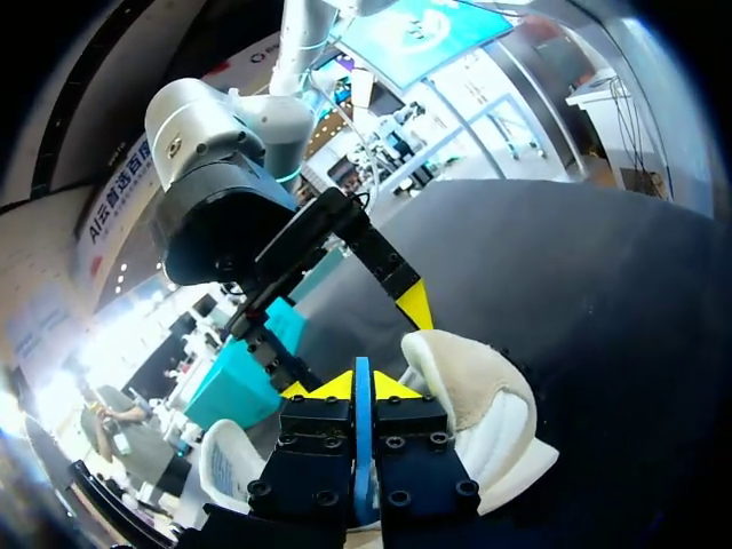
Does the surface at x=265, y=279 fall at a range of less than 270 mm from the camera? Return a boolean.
True
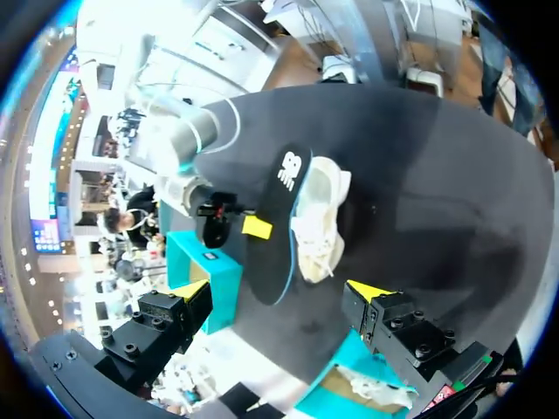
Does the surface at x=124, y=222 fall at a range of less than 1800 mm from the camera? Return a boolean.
True
